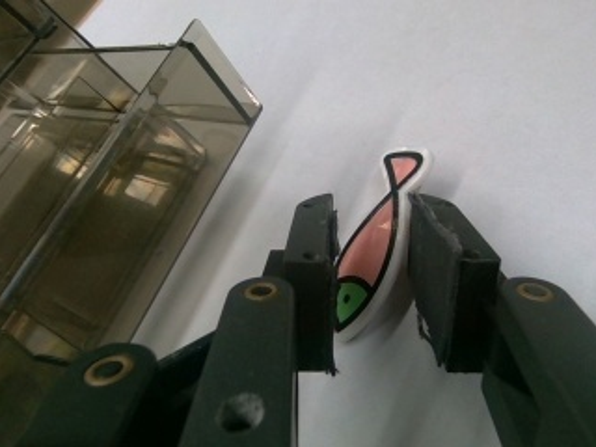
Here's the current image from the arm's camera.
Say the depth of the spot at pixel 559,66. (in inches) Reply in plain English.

The depth is 4.5 inches.

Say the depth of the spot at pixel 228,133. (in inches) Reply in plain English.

Around 4.2 inches.

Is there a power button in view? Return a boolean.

False

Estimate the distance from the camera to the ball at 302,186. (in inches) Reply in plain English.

I don't see any ball in this image.

